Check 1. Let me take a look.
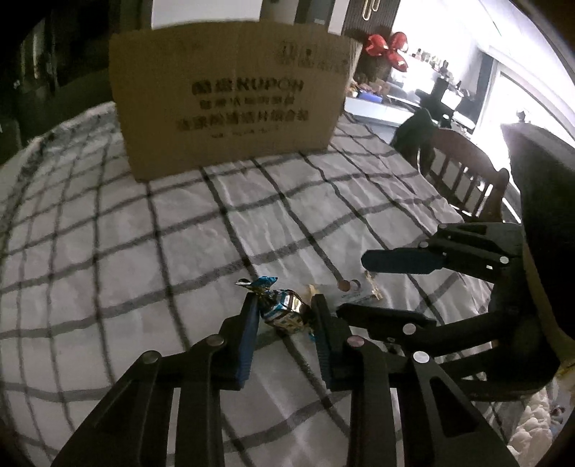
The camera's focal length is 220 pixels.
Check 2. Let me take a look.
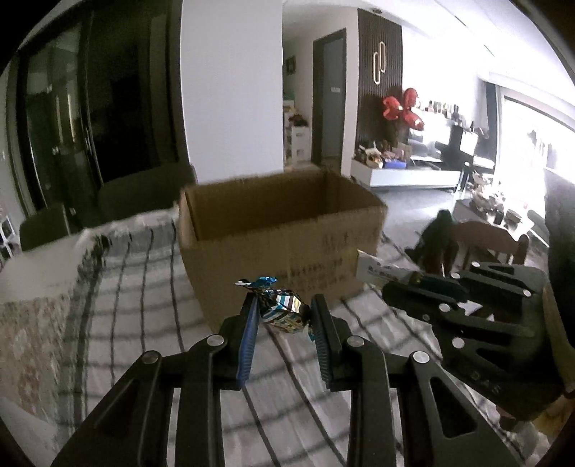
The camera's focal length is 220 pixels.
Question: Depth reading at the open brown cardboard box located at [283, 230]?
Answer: 7.8 inches.

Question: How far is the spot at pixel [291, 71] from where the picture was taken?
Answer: 125.0 inches.

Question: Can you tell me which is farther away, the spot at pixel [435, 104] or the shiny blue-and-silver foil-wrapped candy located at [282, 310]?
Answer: The spot at pixel [435, 104].

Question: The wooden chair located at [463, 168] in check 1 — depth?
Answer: 15.2 inches.

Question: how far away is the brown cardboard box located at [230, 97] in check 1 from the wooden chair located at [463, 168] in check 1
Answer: 21.2 inches.

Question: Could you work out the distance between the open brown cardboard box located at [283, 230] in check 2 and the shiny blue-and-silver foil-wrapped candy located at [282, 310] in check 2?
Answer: 3.9 inches.

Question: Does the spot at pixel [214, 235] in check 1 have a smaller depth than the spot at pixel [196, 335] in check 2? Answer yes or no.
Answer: Yes.

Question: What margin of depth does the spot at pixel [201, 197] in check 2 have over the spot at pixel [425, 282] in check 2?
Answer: 6.3 inches.

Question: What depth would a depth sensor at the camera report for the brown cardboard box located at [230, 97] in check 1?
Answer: 6.1 inches.

